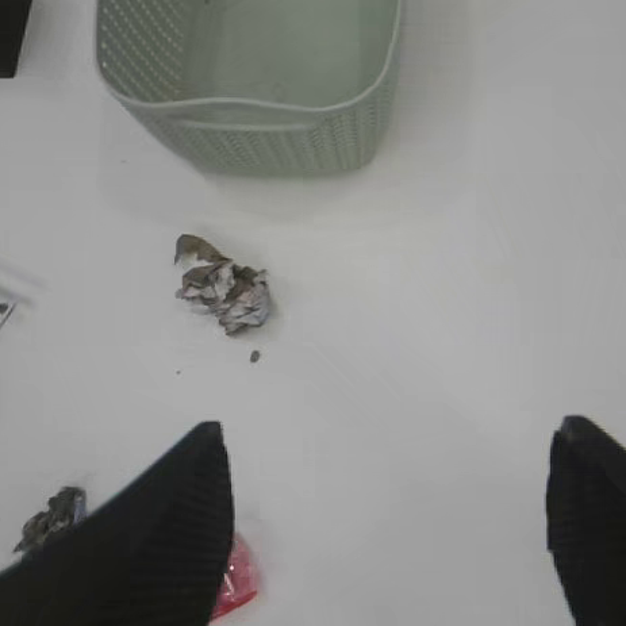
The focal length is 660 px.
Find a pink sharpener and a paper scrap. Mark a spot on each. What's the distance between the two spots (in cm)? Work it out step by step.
Pink sharpener: at (234, 592), depth ≈ 32.1 cm
Paper scrap: at (223, 290), depth ≈ 36.8 cm
Gap across the image ≈ 14.7 cm
Depth gap = 36.8 - 32.1 = 4.7 cm
Distance = sqrt(gap across the image^2 + depth gap^2) = sqrt(14.7^2 + 4.7^2) = 15.4 cm
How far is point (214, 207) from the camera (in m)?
0.40
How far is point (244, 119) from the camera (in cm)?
32.4
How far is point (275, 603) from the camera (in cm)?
33.2
